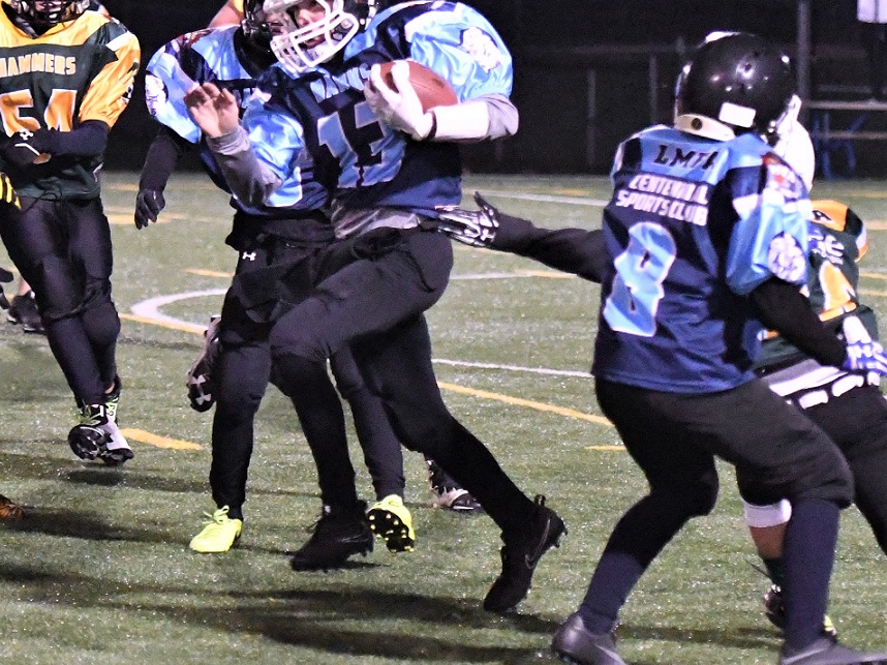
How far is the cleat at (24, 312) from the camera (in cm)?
1700.0
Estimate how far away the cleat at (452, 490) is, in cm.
1145.0
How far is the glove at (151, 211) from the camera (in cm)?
1075.0
